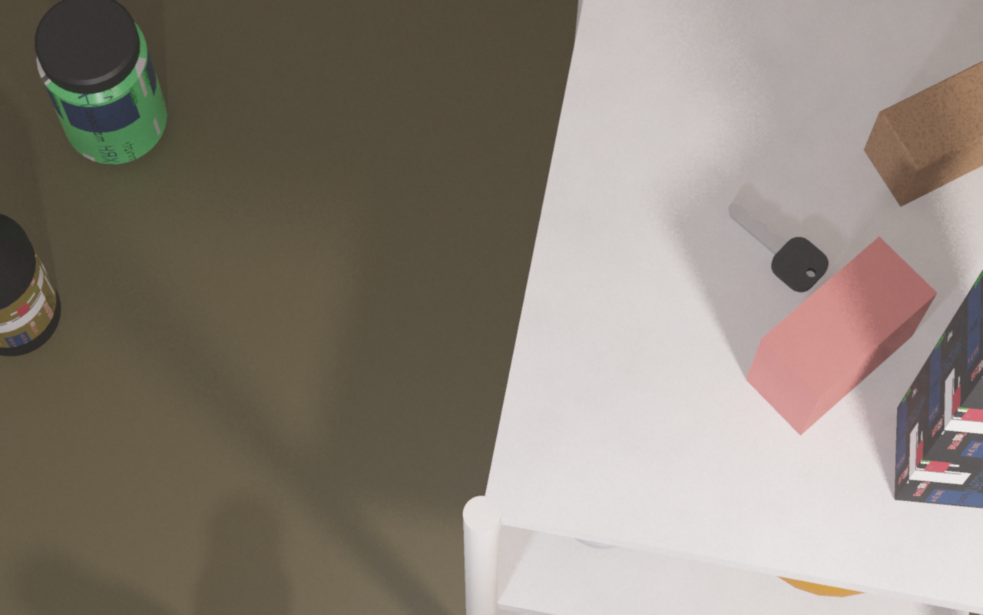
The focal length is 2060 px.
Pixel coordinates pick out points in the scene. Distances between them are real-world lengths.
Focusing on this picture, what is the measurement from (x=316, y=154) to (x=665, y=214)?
0.399 meters

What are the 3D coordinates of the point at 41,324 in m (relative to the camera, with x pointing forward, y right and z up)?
(1.135, -0.248, -0.009)

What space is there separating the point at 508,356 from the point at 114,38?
0.908 feet

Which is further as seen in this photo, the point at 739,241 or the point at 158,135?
the point at 158,135

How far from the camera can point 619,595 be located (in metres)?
0.942

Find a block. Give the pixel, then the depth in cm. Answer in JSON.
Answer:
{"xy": [839, 335], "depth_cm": 77.2}

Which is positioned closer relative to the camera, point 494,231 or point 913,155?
point 913,155

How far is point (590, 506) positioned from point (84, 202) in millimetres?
494

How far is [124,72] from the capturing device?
110.7 cm

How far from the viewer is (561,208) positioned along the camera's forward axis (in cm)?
84.3

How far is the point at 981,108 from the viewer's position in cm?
81.8

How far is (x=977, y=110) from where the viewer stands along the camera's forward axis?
2.683 feet

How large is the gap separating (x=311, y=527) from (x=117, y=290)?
7.04 inches

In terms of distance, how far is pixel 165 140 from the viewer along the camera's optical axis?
3.940 feet

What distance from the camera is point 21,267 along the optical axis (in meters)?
1.079

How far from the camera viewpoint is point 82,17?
1.112 m

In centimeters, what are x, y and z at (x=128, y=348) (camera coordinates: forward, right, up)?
(115.5, -20.4, -2.3)

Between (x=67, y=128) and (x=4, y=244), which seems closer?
(x=4, y=244)

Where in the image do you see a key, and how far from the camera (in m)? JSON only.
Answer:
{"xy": [786, 253], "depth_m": 0.833}
